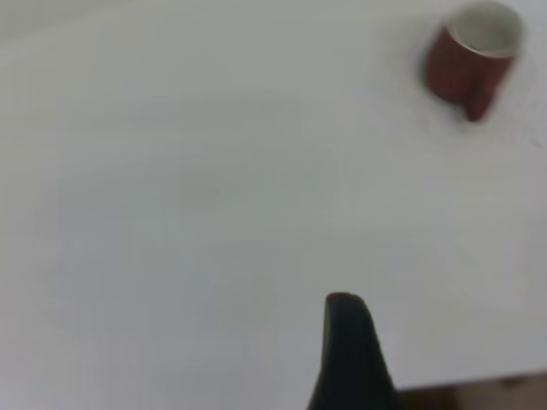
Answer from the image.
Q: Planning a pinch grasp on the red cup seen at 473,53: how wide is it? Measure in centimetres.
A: 7.3 centimetres.
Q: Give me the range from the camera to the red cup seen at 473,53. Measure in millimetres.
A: 545 millimetres.
